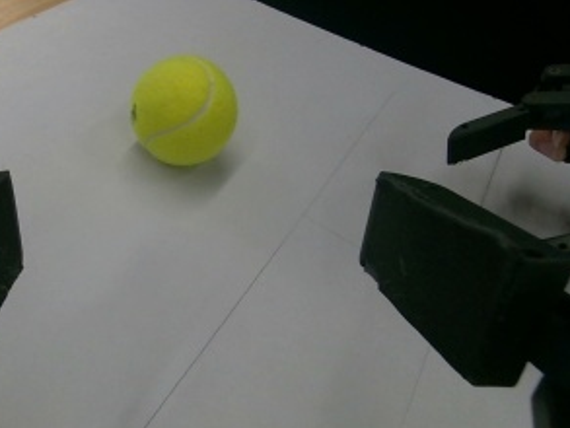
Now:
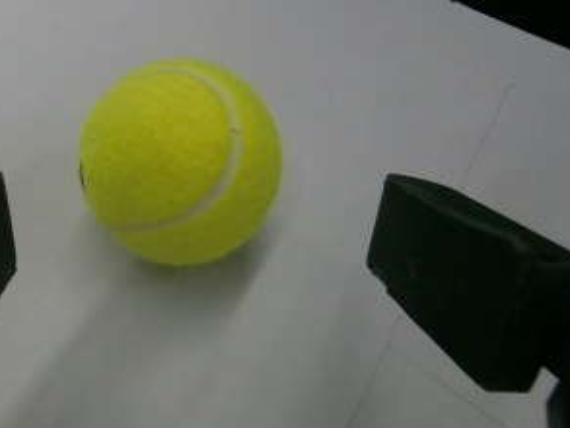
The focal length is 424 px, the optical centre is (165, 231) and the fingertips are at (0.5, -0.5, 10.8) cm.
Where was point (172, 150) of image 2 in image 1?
[182, 89]
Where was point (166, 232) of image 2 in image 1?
[179, 132]
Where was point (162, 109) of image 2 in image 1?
[177, 72]
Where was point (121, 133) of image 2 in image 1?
[157, 83]
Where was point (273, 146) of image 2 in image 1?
[231, 94]
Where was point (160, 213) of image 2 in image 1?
[176, 121]
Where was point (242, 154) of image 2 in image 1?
[215, 93]
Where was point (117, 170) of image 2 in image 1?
[155, 101]
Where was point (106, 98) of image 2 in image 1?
[148, 71]
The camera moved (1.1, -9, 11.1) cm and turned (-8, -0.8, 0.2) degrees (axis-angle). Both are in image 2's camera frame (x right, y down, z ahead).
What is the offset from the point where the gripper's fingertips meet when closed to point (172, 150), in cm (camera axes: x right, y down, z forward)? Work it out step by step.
In image 1: (182, 89)
Lens distortion: small
Without the rotation = (182, 89) rotated by (8, 0.8, -0.2) degrees = (189, 19)
Shift in y = 19 − 150 = -131 px
Pixels from centre = 19 − 231 = -212 px
Depth = (focal length × move down − pixels from centre × move ahead) / shift = (424 × (-9) − (-212) × 11.1) / (-131) = (-3816 − (-2353.2)) / (-131) = -1462.8 / (-131) = 11.2 cm
Right of the camera = (x − centre x) × depth / focal length = (172 − 165) × 11.2 / 424 = 0.2 cm
Down from the camera = (y − centre y) × depth / focal length = (150 − 231) × 11.2 / 424 = -2.1 cm
From the fingertips = (right, down, depth) − fingertips = (0.2, -2.1, 11.2) − (0.5, -0.5, 10.8) = (-0.3, -1.6, 0.4) cm
Would closing now pinch that exact spot? maybe
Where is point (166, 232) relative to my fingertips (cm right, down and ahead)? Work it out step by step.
In image 1: (179, 132)
Lens distortion: small
Without the rotation = (179, 132) rotated by (8, 0.8, -0.2) degrees = (185, 67)
Shift in y = 67 − 232 = -165 px
Pixels from centre = 67 − 231 = -164 px
Depth = (focal length × move down − pixels from centre × move ahead) / shift = (424 × (-9) − (-164) × 11.1) / (-165) = (-3816 − (-1820.4)) / (-165) = -1995.6 / (-165) = 12.1 cm
Right of the camera = (x − centre x) × depth / focal length = (166 − 165) × 12.1 / 424 = 0.0 cm
Down from the camera = (y − centre y) × depth / focal length = (232 − 231) × 12.1 / 424 = 0.0 cm
From the fingertips = (right, down, depth) − fingertips = (0.0, 0.0, 12.1) − (0.5, -0.5, 10.8) = (-0.5, 0.5, 1.3) cm
Would closing now pinch that exact spot? maybe
